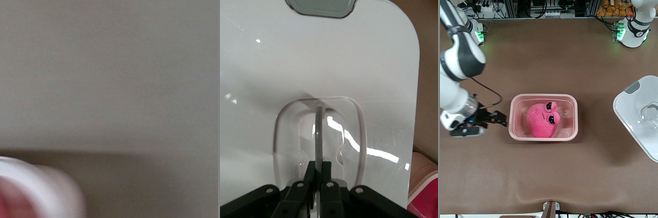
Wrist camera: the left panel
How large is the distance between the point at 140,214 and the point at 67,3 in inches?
9.22

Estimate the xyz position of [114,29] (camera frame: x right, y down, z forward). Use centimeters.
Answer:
(0.4, -8.2, 41.8)

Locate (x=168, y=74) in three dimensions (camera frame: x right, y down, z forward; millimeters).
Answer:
(58, -34, 406)

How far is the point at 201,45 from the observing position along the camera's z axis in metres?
0.401

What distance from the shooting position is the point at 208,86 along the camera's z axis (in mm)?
399

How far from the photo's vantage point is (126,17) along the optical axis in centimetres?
41.5

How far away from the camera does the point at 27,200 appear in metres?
0.397

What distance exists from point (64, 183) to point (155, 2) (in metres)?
0.207

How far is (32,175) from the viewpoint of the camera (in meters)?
0.280

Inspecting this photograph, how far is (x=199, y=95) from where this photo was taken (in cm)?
40.0

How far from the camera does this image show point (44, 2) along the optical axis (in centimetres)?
43.1

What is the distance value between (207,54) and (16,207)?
24.4 centimetres

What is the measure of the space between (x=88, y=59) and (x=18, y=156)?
5.15 inches

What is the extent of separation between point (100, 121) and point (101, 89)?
3.3cm

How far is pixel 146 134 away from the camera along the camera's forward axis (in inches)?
16.09

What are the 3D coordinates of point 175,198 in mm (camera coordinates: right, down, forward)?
(65, 89, 402)

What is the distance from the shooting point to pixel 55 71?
429 millimetres

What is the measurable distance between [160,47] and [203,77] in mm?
51
